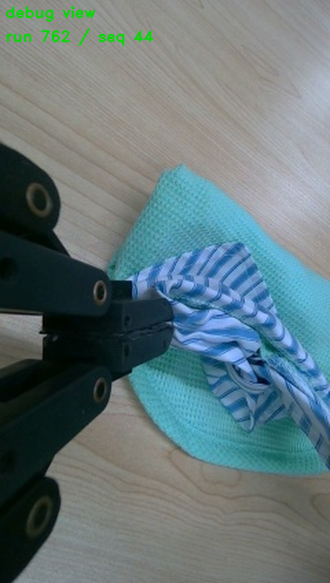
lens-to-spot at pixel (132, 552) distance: 13.0 centimetres.
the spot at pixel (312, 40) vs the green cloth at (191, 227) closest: The green cloth at (191, 227).
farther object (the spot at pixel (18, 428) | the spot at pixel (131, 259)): The spot at pixel (131, 259).
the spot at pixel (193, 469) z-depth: 14.7 centimetres.
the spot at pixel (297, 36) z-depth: 25.1 centimetres.
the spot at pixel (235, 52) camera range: 21.6 centimetres.
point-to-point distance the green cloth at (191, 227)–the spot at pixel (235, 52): 17.4 centimetres.
